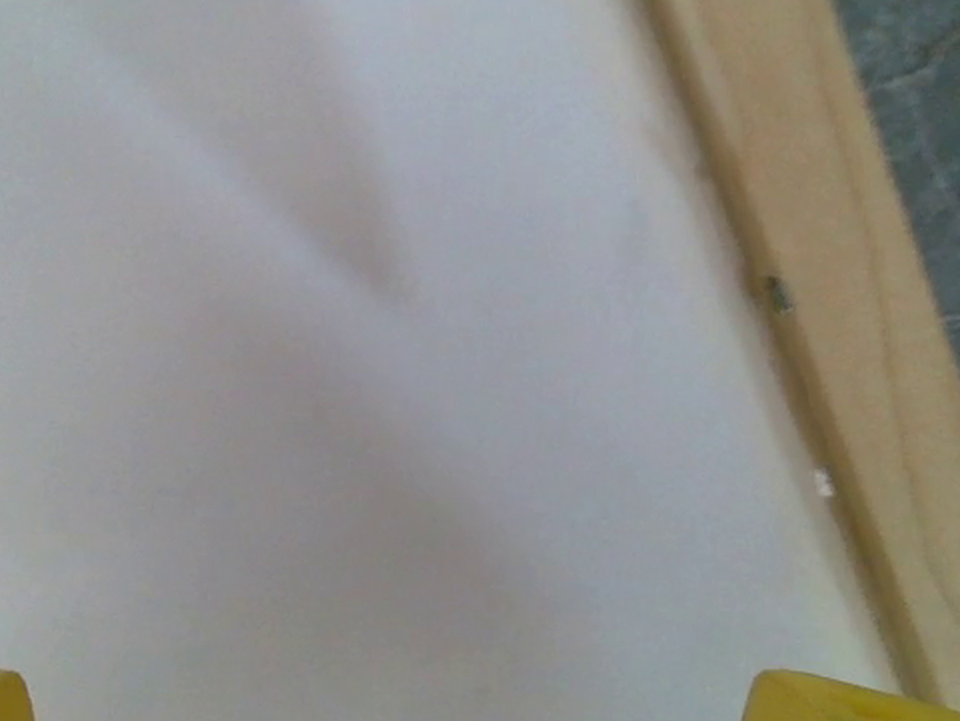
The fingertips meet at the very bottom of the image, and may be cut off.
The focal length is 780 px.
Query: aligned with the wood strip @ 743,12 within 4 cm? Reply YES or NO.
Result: NO.
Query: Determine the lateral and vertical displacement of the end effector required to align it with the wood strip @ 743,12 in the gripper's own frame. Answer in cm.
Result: To center the wood strip @ 743,12 on the tool axis, the gripper moves 4.4 cm right and 7.5 cm up.
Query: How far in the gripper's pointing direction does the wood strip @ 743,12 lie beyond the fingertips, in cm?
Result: The remaining forward travel before the fingers are even with the wood strip @ 743,12 is 3.8 cm.
